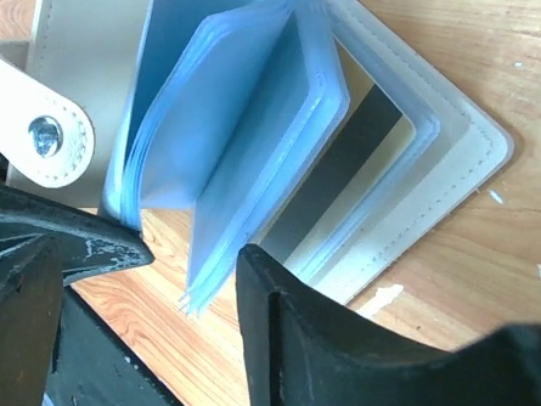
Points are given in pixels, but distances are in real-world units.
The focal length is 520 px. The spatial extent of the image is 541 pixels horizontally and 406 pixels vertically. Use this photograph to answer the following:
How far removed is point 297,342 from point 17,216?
107 millimetres

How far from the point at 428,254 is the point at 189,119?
77 millimetres

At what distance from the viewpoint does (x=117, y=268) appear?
171mm

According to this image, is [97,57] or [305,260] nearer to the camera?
[97,57]

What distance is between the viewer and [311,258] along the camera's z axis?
0.613 feet

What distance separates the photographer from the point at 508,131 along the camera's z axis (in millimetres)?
138

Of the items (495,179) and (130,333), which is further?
(130,333)

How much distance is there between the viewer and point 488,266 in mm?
148

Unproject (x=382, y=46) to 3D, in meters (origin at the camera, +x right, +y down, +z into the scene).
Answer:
(0.030, -0.044, 0.153)

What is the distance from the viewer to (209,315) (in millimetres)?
237

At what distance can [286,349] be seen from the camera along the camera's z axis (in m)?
0.084

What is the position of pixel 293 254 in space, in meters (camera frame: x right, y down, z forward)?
(0.007, 0.018, 0.192)

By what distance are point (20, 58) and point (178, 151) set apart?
54 millimetres

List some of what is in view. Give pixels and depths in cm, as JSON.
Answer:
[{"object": "light blue sleeves", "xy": [242, 103], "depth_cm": 14.8}]

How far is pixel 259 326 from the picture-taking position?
4.04 inches

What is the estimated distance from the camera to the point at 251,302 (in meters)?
0.114

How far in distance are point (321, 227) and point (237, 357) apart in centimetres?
8.2

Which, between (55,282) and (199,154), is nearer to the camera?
(55,282)
